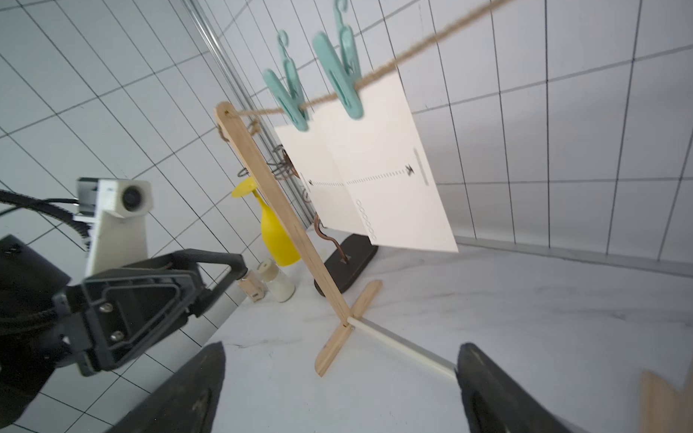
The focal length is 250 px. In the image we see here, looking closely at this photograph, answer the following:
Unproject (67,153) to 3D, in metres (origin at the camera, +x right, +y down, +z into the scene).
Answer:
(-0.598, -0.126, 0.518)

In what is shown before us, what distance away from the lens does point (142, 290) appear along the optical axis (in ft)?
0.63

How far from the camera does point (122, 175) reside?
1.923 ft

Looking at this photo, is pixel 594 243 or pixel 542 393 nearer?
pixel 542 393

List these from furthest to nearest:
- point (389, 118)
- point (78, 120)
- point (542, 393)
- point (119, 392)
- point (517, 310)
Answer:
point (119, 392), point (78, 120), point (517, 310), point (542, 393), point (389, 118)

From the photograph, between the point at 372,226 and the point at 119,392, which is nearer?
the point at 372,226

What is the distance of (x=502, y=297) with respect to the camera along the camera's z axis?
46.0 centimetres

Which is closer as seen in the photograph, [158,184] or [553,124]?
[553,124]

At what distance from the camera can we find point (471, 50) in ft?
1.27

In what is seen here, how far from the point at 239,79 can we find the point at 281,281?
0.58 m

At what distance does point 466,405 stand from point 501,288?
1.496 ft

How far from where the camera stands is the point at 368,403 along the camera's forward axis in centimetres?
42.2

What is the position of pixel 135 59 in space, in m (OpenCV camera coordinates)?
(-0.515, -0.357, 0.593)

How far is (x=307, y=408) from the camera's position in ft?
1.50

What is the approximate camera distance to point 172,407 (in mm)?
65

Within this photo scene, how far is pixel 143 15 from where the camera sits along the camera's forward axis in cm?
60.1

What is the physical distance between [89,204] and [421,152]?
28.0cm

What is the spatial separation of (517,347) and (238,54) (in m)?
0.90

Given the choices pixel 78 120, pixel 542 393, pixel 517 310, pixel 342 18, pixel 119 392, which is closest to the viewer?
pixel 542 393

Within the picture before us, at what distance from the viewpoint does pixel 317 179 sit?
0.30 metres

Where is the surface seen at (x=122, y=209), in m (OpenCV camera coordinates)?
(-0.194, -0.006, 0.211)

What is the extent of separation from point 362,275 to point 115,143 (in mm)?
662

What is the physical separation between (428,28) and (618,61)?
244mm
